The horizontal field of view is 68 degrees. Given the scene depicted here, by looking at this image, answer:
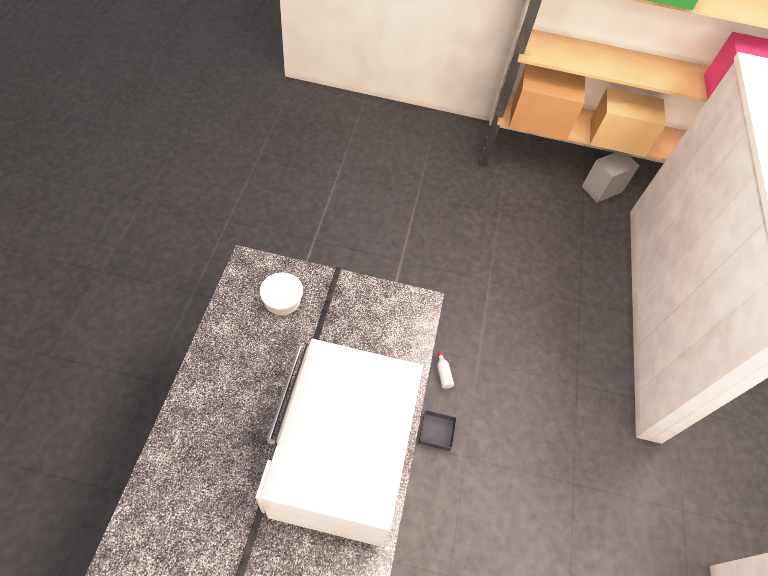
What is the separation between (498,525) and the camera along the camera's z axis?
117.15 inches

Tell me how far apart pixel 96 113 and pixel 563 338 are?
3.73m

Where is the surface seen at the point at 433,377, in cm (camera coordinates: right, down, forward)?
(29.2, 52.8, 339.1)

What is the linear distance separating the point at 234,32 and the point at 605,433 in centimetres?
432.1

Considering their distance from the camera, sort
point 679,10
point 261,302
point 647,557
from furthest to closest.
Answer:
point 679,10, point 647,557, point 261,302

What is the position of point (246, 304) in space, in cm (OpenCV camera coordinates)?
(-60.5, 7.3, 252.8)

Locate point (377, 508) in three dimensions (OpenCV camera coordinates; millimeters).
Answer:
(-21, 695, 1811)

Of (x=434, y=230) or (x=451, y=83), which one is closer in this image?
(x=434, y=230)

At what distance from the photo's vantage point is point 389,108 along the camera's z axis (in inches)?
182.03

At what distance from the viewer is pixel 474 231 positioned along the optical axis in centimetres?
401.6

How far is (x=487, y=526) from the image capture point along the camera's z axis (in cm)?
296.8

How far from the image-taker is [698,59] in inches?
143.01

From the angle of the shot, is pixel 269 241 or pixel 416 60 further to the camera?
pixel 416 60

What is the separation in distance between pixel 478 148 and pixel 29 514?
3694mm

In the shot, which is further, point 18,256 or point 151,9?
point 151,9

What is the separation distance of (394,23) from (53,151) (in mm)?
2591

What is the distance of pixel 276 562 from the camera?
78.42 inches

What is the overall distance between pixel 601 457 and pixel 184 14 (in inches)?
190.44

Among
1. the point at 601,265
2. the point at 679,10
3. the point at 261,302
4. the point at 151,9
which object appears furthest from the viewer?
the point at 151,9

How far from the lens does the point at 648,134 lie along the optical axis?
373.0cm

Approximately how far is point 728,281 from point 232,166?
3.19 m

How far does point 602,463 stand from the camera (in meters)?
3.20

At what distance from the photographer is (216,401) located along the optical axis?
228.1 centimetres
